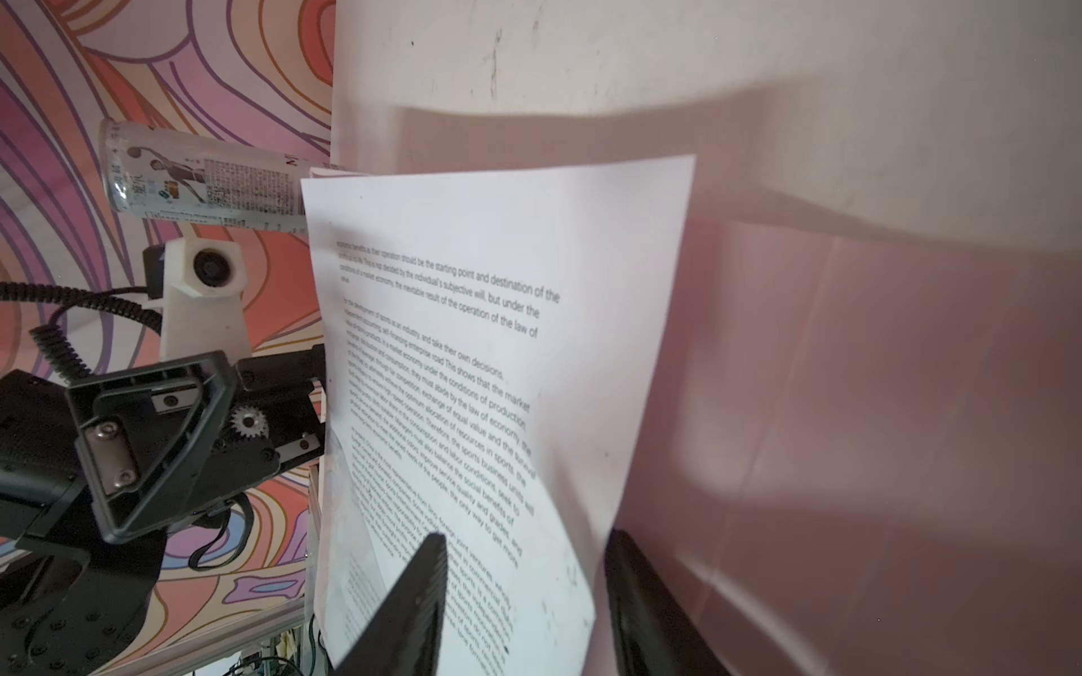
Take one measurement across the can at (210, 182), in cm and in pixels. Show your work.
Physical size ~ 5.6 cm
Endpoints: (202, 223), (219, 141)
Apparent size = sqrt((219 - 202)**2 + (223 - 141)**2) = 84 px
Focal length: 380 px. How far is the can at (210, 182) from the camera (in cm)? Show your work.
Distance = focal length * physical size / apparent size = 380 * 5.6 / 84 = 25.3 cm
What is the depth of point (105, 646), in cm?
22.6
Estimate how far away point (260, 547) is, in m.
0.60
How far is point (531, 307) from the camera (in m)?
0.10
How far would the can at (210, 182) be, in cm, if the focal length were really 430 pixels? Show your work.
Distance = focal length * physical size / apparent size = 430 * 5.6 / 84 = 28.7 cm
